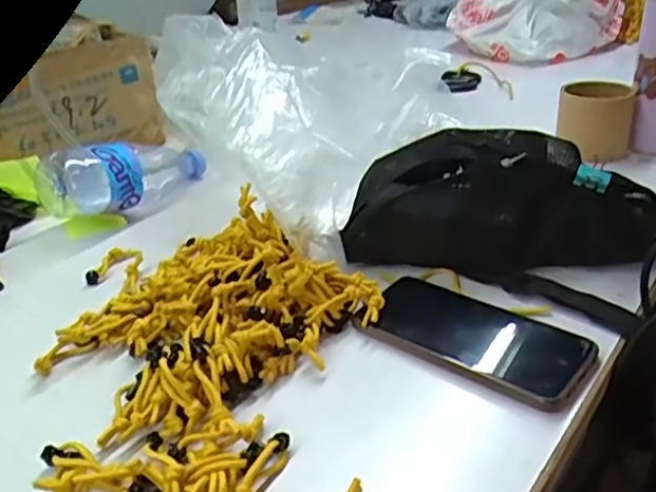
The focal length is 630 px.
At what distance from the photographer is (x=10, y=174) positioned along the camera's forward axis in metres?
0.682

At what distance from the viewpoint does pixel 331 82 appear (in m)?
0.772

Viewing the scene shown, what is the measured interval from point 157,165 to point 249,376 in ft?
1.164

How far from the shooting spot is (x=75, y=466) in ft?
1.178

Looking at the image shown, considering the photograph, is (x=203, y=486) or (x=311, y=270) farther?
(x=311, y=270)

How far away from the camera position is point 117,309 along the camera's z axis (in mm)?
486

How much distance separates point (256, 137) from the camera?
522 mm

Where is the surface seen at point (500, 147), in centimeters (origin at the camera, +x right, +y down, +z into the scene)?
(14.0, -8.0, 50.3)

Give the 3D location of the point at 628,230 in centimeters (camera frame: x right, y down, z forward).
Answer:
(24.4, -1.2, 49.7)

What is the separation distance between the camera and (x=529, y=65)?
1141mm

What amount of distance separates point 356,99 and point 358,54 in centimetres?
84.2

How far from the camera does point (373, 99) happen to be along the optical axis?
816 millimetres

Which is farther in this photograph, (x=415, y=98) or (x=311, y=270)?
(x=415, y=98)

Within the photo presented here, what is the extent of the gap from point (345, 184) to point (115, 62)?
368 millimetres

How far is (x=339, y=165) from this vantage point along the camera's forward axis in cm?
59.5

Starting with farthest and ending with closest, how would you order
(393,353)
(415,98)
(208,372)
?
(415,98) > (393,353) > (208,372)

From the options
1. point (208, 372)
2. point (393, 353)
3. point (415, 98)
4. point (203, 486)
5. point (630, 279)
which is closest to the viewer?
point (203, 486)

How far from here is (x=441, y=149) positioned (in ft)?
1.712

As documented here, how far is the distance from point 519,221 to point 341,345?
0.580ft

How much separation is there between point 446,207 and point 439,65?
364mm

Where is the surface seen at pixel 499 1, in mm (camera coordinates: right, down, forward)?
(334, -477, 1206)

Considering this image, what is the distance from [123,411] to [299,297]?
0.147 metres

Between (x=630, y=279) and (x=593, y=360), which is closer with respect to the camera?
(x=593, y=360)
